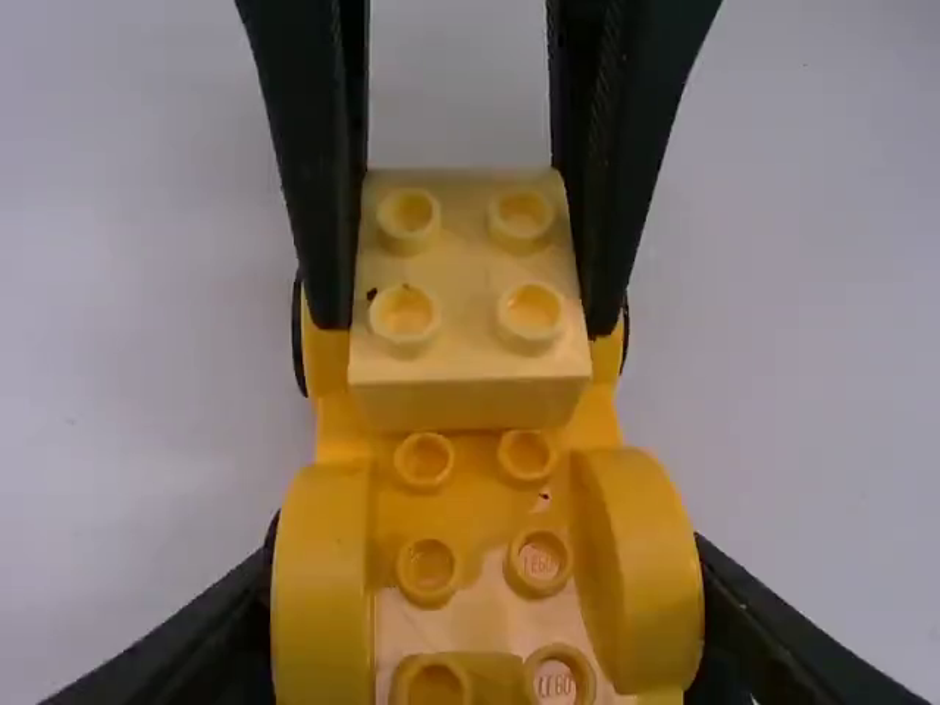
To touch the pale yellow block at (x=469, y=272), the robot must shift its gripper 2 millimeters to the left, 48 millimeters up and 8 millimeters forward.
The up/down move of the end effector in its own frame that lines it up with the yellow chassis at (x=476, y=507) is 17 millimeters up.
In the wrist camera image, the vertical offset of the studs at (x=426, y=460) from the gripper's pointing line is 22 millimeters up.
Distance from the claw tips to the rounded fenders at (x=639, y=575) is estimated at 33 millimeters.
